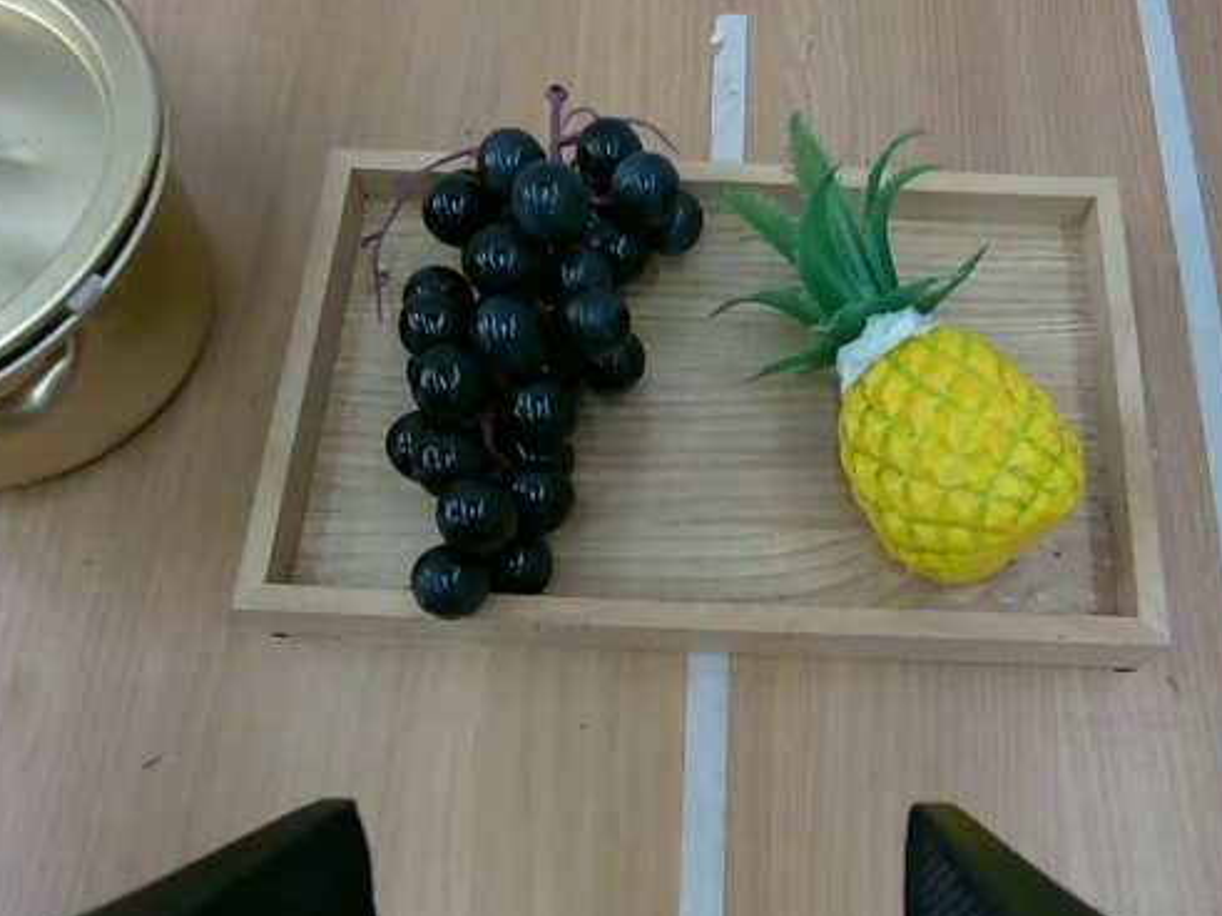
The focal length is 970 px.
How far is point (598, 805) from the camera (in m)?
0.276
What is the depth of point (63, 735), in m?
0.281
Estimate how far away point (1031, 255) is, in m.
0.326
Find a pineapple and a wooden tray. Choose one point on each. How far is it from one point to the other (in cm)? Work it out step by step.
Pineapple: pixel (956, 454), depth ≈ 24.2 cm
Wooden tray: pixel (715, 533), depth ≈ 29.4 cm
Gap in the image plane ≈ 6.5 cm
Depth gap = 29.4 − 24.2 = 5.2 cm
Straight-line distance = √(gap in the image plane² + depth gap²) = √(6.5² + 5.2²) = 8.3 cm
